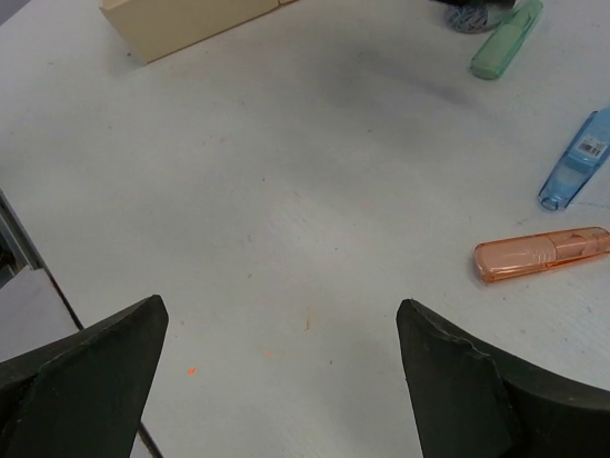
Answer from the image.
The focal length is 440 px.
- the blue marker less than 70 cm from the end effector fingertips
(yes/no)
- Yes.
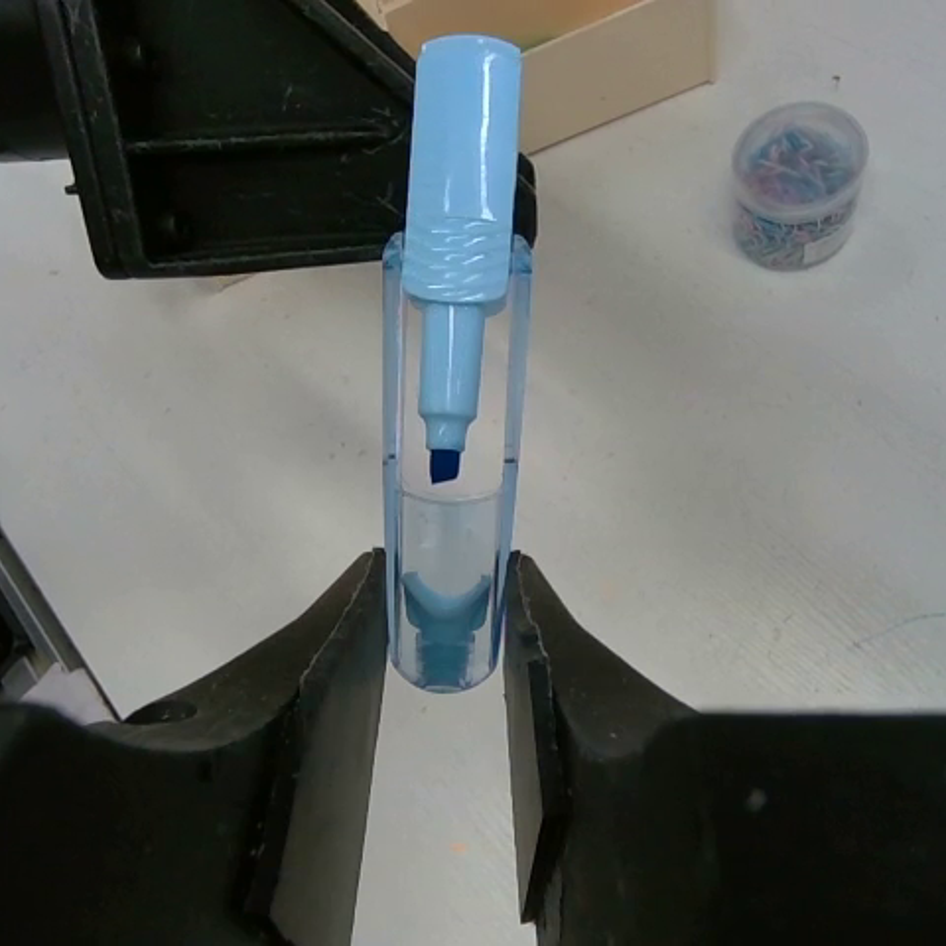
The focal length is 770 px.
- the blue marker near (466, 133) less than 10 cm from the end effector fingertips
(yes/no)
- Yes.
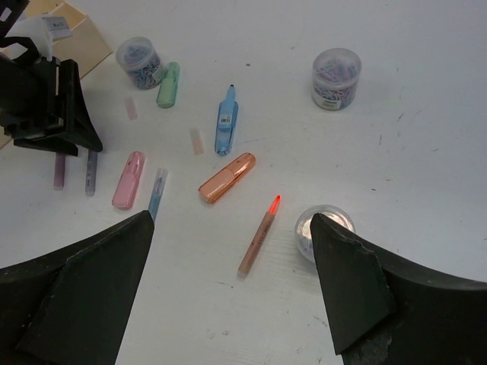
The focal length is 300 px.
- the small round jar near (337, 68) less than 10 cm from the end effector fingertips
(yes/no)
- No.
